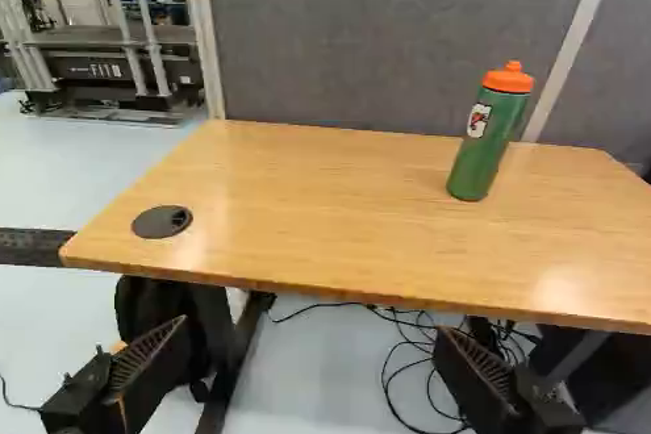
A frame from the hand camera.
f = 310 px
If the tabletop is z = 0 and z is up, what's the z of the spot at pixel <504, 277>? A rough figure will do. 0 centimetres
